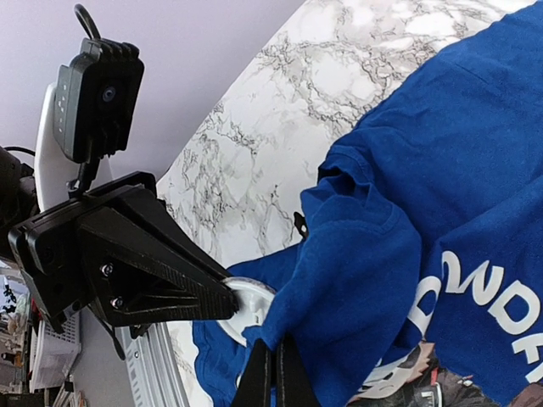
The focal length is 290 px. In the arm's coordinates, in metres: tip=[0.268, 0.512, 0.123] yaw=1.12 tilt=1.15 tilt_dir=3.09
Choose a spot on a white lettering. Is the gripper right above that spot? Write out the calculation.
White lettering: pixel (496, 313)
Spot straight below the gripper: (377, 346)
Error right in the image ~ 0.079 m
Error up in the image ~ 0.003 m
Image right, in the arm's axes = (cos(yaw), sin(yaw)) = (cos(1.12), sin(1.12)) = (0.436, 0.900)
Image up, in the arm's axes = (-sin(yaw), cos(yaw)) = (-0.900, 0.436)
Move = error right * image right + error up * image up = 0.079 * (0.436, 0.900) + 0.003 * (-0.900, 0.436) = (0.032, 0.072) m
Goal = tip + move = (0.268, 0.512) + (0.032, 0.072) = (0.300, 0.584) m
Distance to move = sqrt(0.032**2 + 0.072**2) = 0.079 m
Lined up (within 0.02 m)? 0.079 >= 0.02, so no
